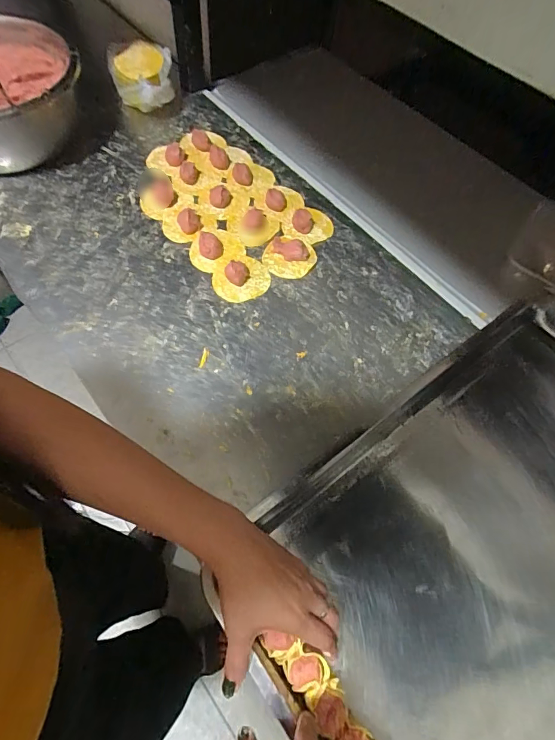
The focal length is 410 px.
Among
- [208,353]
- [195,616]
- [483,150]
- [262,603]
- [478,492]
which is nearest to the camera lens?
[262,603]

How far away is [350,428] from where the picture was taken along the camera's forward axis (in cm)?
50.4

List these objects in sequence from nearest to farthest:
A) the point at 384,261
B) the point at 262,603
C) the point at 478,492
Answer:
the point at 262,603, the point at 384,261, the point at 478,492

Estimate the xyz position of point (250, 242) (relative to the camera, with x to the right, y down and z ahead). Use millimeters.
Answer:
(-43, -202, 631)

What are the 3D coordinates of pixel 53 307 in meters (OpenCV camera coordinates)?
(-0.309, -0.087, 0.549)

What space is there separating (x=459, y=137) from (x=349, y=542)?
2.471 feet

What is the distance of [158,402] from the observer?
50.4 cm

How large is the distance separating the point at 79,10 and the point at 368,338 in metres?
1.146

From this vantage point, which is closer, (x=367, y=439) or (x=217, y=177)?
(x=367, y=439)

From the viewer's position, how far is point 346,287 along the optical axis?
0.609 metres

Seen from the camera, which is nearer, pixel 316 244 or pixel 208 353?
pixel 208 353

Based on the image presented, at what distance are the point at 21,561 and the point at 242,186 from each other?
2.003ft

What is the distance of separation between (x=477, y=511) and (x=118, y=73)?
3.743ft

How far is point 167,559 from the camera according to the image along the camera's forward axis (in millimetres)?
1079

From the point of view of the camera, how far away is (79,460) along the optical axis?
30.4cm

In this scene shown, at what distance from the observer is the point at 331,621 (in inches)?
14.80

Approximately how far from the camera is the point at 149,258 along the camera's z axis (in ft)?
1.978

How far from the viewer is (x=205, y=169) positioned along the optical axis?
69.6 cm

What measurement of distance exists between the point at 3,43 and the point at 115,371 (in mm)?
637

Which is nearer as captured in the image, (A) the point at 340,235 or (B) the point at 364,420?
(B) the point at 364,420

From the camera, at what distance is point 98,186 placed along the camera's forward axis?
25.84 inches

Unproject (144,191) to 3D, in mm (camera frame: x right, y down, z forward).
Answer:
(-226, -303, 669)

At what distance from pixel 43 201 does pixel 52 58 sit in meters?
0.266
